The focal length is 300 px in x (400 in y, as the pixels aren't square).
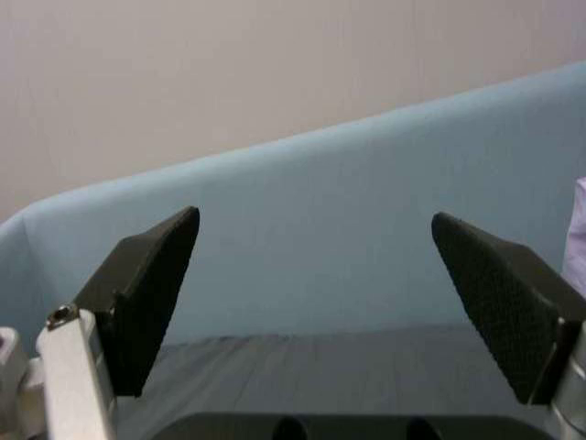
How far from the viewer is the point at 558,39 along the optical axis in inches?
26.14

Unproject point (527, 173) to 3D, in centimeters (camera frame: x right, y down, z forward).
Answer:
(49.4, -7.5, 61.5)

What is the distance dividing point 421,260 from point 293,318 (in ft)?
1.070

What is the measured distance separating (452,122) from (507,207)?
181 millimetres

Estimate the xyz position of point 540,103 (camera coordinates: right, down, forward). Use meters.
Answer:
(0.504, -0.179, 0.594)

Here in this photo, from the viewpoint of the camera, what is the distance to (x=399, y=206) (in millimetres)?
669

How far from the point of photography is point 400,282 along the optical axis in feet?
2.277

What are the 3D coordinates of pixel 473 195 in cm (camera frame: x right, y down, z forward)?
(39.5, -4.2, 63.8)

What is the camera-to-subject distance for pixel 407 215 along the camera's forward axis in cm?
66.9

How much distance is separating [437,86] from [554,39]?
24.7 centimetres

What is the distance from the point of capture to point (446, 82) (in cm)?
72.1

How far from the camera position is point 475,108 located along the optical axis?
2.021 feet

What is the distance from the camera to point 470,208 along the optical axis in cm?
64.3

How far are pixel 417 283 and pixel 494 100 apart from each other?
332mm

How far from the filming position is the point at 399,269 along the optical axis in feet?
2.264

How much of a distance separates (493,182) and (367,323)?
0.359 meters

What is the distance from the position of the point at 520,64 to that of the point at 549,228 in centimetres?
29.0

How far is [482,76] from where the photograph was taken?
70.4 centimetres
